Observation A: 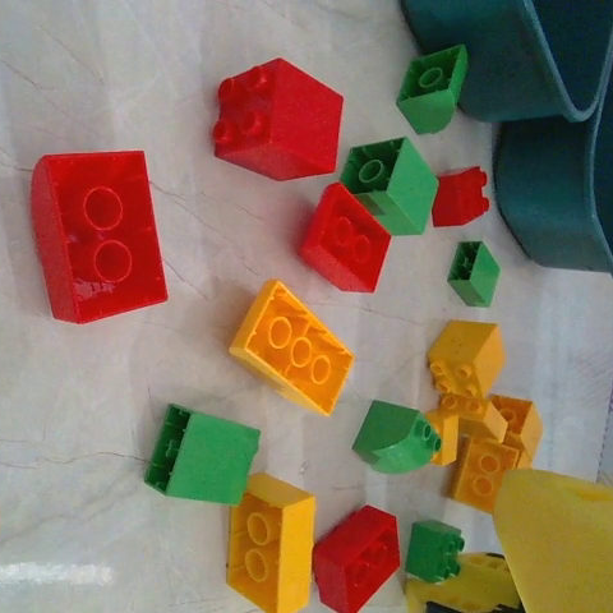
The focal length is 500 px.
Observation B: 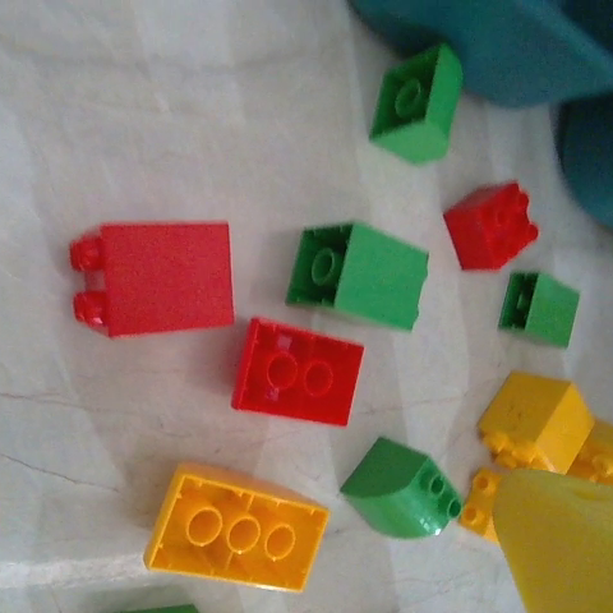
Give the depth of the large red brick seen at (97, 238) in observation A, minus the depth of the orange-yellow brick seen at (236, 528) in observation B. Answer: -2.6 cm
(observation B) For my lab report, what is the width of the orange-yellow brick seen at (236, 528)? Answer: 3.4 cm
